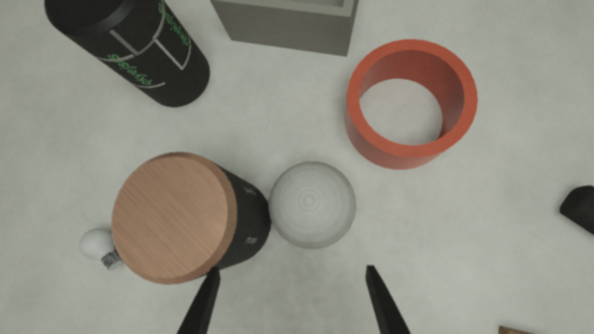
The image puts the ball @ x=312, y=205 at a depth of 20.9 centimeters.
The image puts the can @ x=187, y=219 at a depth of 17.2 centimeters.
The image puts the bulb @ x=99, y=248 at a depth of 26.7 centimeters.
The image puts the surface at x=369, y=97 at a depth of 28.9 centimeters.
